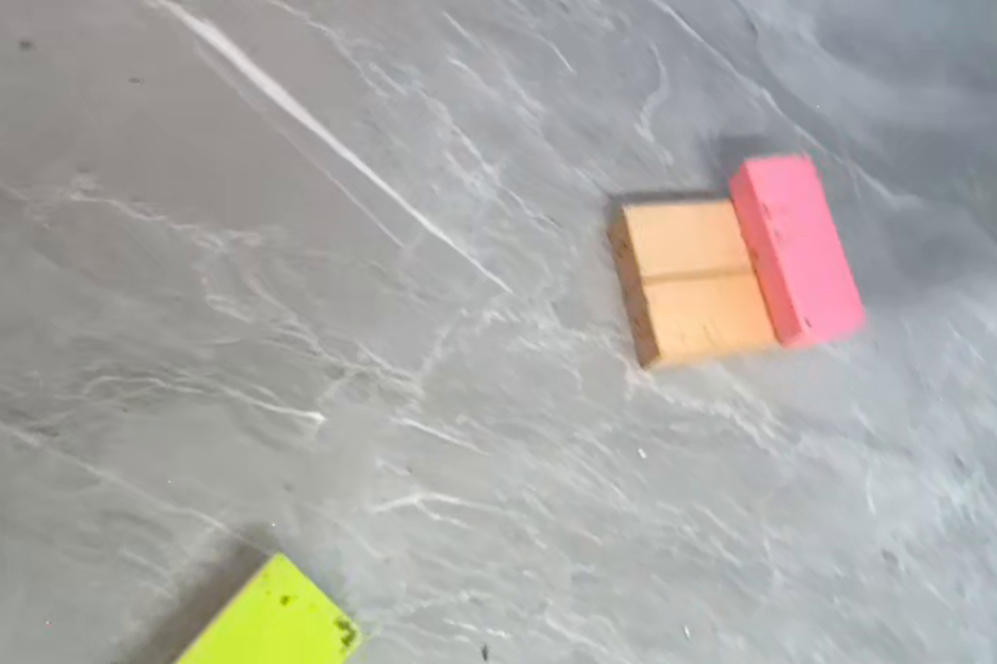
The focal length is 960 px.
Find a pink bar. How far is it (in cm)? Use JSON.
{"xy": [809, 289], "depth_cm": 32.2}
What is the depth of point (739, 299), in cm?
32.8
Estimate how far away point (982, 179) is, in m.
0.424
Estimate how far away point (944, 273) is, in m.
0.395
